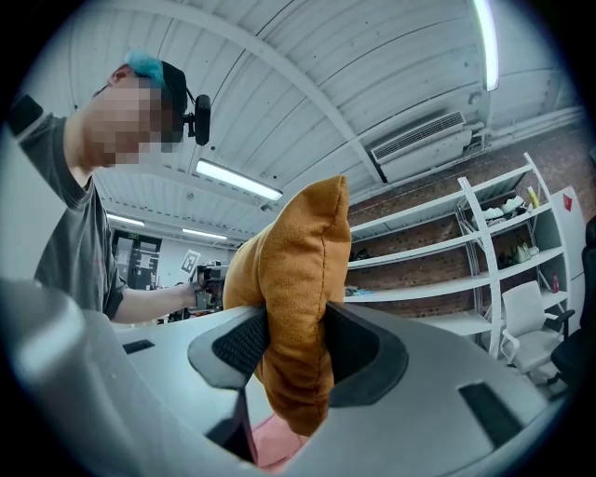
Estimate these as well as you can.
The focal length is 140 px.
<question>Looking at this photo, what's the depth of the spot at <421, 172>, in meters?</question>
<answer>roughly 1.457 meters</answer>
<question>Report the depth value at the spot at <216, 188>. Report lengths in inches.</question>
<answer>roughly 78.1 inches</answer>
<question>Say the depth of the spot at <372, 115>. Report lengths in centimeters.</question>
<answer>roughly 112.4 centimeters</answer>
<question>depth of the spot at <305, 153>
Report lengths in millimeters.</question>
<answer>roughly 1648 millimeters</answer>
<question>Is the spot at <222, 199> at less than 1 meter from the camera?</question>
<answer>no</answer>
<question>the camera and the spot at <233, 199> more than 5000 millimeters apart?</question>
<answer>no</answer>
